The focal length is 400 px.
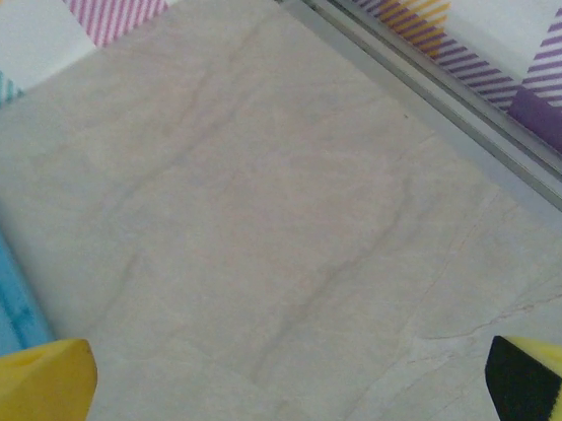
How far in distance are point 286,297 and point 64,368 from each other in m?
0.191

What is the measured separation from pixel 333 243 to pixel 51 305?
0.211 meters

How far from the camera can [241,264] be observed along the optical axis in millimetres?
281

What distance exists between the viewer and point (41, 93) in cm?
40.3

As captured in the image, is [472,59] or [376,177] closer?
[376,177]

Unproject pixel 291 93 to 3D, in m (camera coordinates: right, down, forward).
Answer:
(0.009, -0.101, 0.344)

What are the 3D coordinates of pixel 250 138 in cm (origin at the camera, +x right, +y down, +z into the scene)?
(-2.5, -6.0, 32.9)

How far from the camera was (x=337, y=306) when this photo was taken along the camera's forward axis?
25.6 centimetres

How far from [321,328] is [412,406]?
6.7 cm

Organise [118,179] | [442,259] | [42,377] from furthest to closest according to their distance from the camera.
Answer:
1. [118,179]
2. [442,259]
3. [42,377]

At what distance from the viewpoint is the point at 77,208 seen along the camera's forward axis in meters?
0.329

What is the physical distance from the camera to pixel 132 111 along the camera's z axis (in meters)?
0.368

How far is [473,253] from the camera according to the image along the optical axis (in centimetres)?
25.7

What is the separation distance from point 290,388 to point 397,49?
0.307m

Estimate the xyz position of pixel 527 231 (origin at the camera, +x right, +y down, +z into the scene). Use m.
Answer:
(0.160, 0.014, 0.257)

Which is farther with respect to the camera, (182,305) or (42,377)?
(182,305)

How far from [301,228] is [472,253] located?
4.48 inches

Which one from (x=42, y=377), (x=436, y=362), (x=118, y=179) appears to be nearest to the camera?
(x=42, y=377)

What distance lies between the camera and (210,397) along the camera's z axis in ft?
0.806

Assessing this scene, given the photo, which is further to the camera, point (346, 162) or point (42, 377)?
point (346, 162)

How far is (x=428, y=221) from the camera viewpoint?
0.271 m

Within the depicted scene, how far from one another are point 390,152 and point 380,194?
0.120 feet

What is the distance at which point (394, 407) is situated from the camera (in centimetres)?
22.6
